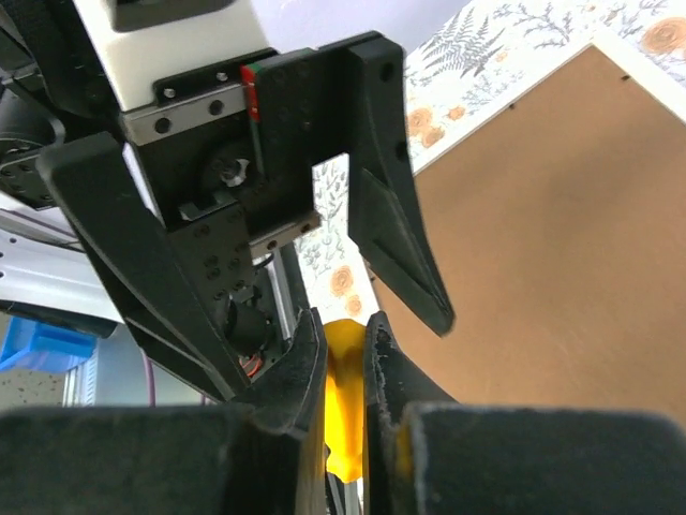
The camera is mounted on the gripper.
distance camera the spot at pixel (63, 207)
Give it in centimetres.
13.3

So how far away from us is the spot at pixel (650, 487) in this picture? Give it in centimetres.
2.9

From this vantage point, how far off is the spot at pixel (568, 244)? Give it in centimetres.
38.8

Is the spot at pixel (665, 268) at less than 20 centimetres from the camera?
no

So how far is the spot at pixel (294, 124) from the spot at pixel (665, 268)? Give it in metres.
0.302

